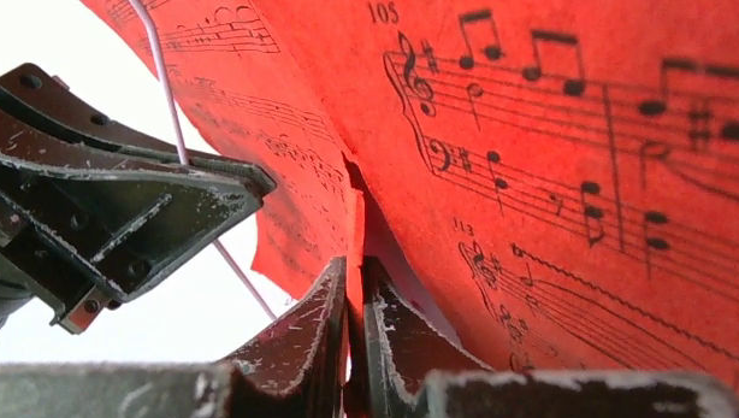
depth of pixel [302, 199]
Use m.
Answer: 0.193 m.
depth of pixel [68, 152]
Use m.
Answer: 0.199 m.
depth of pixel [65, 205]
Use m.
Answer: 0.209 m.
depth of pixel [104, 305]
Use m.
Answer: 0.220 m.
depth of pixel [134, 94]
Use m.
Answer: 0.616 m.
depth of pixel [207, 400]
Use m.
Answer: 0.033 m.
